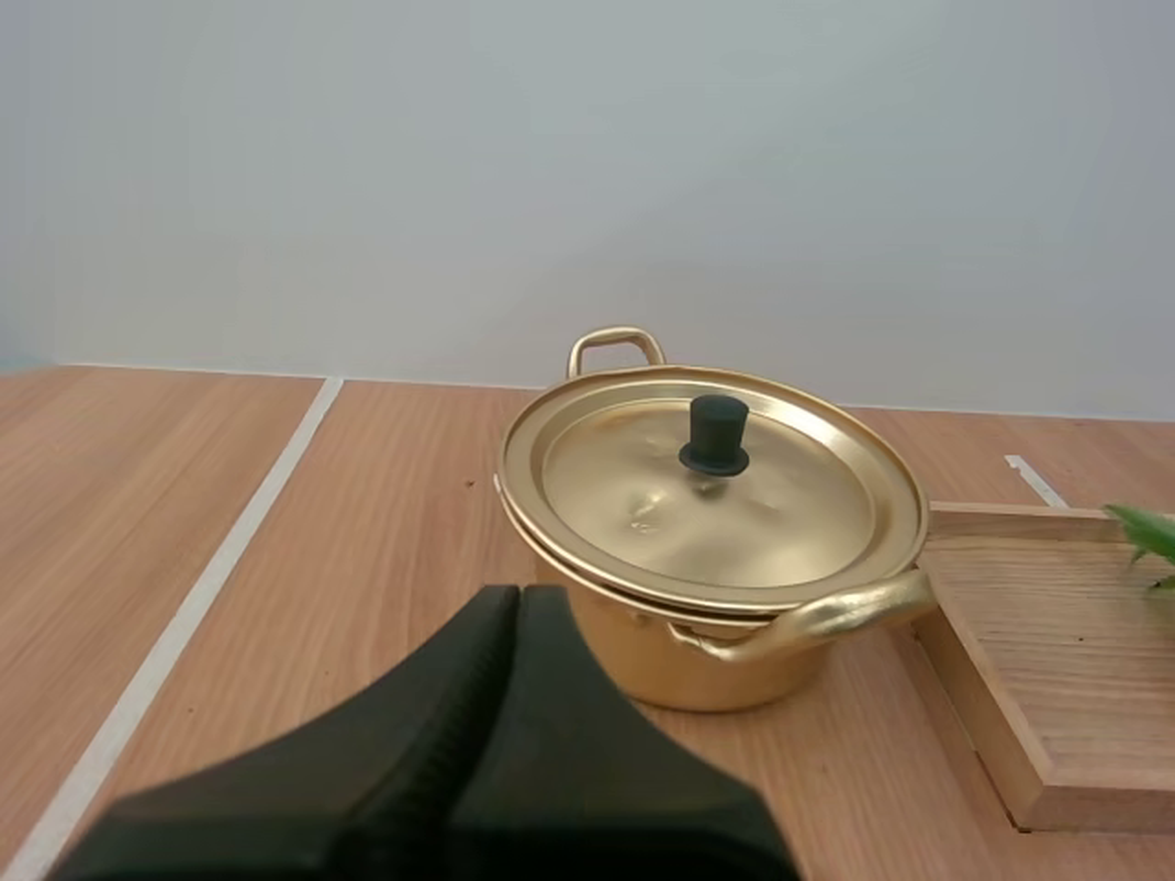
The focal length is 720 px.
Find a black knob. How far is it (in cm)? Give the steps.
Position in the image: (716, 434)
Endpoints: (713, 393), (713, 478)
Size in pixels = 478 - 393 = 85 px
True size: about 3.3 cm
Distance from the camera = focal length * true size / size in pixels = 720 * 3.3 / 85 = 28.0 cm
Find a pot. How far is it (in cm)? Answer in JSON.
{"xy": [709, 553], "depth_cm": 24.6}
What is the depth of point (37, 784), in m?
0.23
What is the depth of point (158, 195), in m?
0.42
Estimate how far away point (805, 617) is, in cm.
20.4
